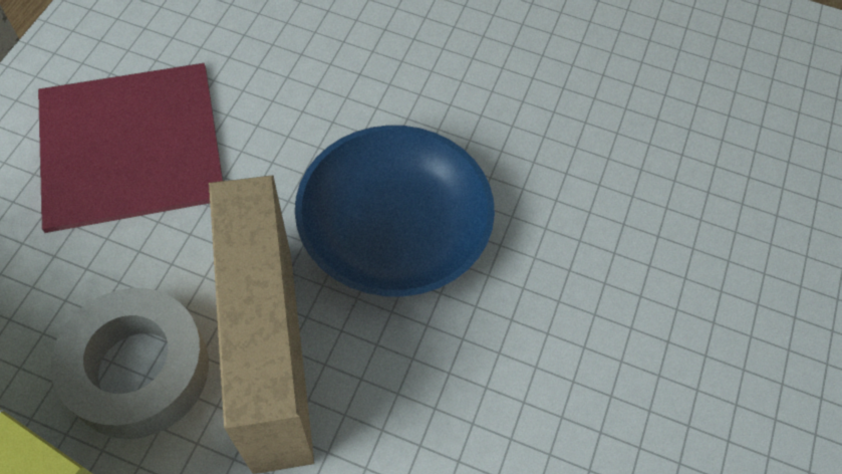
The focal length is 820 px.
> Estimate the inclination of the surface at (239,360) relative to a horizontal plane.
0°
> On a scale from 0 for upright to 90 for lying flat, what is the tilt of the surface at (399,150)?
45°
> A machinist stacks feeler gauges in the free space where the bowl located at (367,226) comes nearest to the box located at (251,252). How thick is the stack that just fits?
0.5 centimetres
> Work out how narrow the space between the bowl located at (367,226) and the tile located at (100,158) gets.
3.8 centimetres
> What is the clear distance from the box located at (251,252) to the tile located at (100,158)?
3.3 centimetres
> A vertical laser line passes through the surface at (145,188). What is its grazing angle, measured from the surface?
90°
